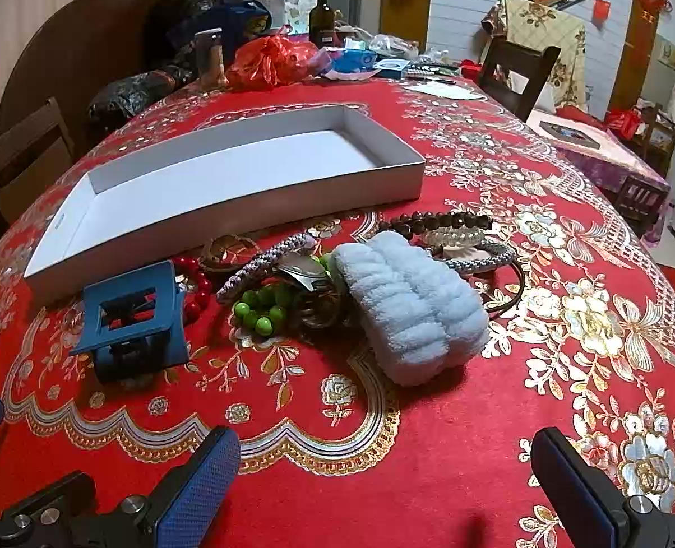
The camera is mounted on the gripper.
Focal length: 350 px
Question: From where this photo was taken, how far away is point (323, 212)? Roughly is fine.
Answer: 10 inches

Question: Tell me the distance from the camera to point (512, 143). Roughly is fine.
Answer: 17 inches

Question: Is point (250, 328) further back in the scene than point (166, 161)?
Answer: no

Question: What is the depth value of point (133, 342)? Roughly is fine.
Answer: 6 inches

Question: Give me the range from the camera to point (218, 490). Roughly is fine.
Answer: 3 inches

Question: Could you estimate how far point (370, 207) is from the camera? Roughly is fine.
Answer: 11 inches

Question: If you stretched a string from point (133, 342) straight to point (218, 490), how long would it be? Roughly is fine.
Answer: 4 inches

